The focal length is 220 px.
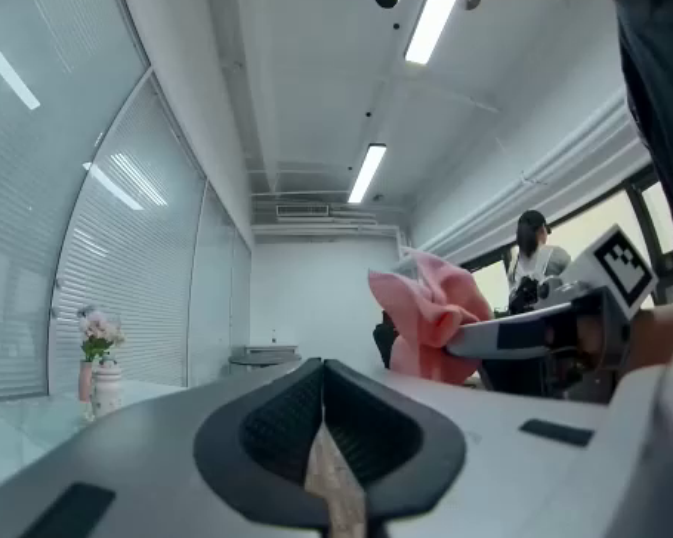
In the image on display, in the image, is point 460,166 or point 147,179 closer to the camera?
point 147,179

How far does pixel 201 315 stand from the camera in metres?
1.710

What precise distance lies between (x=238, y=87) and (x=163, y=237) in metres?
1.988

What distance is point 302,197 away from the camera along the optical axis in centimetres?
376.4

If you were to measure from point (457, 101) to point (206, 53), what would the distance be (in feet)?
8.878

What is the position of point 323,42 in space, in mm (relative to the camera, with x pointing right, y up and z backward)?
(-87, 2172, -1528)

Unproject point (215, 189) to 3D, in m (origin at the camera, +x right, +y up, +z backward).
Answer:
(-1.197, 0.775, -1.936)

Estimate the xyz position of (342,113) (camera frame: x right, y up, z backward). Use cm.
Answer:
(9.8, 189.4, -234.7)

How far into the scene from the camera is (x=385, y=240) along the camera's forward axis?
4.286 metres

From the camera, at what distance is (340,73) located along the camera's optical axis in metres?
1.862

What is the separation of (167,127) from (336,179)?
9.013ft

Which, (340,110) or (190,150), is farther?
(340,110)

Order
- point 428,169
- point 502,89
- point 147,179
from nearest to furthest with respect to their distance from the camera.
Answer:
1. point 147,179
2. point 502,89
3. point 428,169

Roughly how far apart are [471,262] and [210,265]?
138.85 inches

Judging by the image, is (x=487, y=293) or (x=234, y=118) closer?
(x=234, y=118)

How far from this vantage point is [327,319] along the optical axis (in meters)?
3.642

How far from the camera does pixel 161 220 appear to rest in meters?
1.121

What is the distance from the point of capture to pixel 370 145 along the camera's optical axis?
2.170 m

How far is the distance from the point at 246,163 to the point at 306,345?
9.850 feet

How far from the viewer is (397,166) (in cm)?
309.3

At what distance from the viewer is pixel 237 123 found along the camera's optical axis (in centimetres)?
234.9

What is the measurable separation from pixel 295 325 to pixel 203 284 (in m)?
1.983

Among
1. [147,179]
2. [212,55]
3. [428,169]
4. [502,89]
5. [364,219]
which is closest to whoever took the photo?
[147,179]
